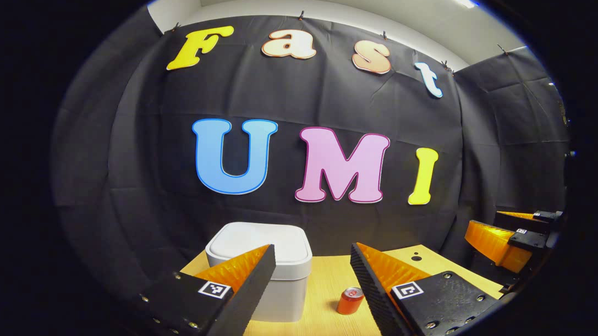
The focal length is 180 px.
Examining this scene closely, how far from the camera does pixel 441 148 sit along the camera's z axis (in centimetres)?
65.7

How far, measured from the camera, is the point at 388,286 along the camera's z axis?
0.07m

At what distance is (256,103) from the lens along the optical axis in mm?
625

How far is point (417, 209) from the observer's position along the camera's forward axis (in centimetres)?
68.3

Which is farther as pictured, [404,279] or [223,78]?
[223,78]

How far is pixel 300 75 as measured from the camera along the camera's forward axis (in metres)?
0.64

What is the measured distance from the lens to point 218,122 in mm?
603

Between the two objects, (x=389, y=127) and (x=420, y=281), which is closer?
(x=420, y=281)

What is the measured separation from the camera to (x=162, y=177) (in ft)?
2.02

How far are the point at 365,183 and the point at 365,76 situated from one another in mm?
544

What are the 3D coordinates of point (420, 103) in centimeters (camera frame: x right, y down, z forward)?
(58.2, -36.5, 65.0)

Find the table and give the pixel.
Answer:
[318, 330]

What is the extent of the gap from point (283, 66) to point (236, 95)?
0.24m

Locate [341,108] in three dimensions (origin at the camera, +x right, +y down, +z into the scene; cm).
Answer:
(16.5, -27.1, 65.1)

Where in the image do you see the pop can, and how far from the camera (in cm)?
[350, 301], 31.7 cm

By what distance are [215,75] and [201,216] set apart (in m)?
0.69

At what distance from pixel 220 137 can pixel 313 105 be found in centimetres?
38.3

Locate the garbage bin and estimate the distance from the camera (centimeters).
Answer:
(288,292), 26.8 centimeters

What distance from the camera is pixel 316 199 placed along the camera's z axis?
662mm
